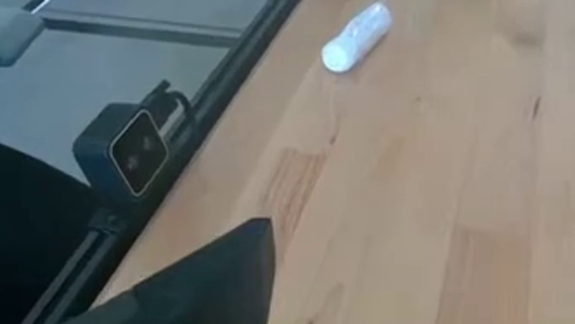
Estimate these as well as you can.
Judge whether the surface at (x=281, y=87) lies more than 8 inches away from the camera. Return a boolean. True
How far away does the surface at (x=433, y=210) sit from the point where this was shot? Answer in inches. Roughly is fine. 13 inches
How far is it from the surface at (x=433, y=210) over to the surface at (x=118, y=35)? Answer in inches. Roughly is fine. 79 inches
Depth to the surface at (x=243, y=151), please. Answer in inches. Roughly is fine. 16 inches
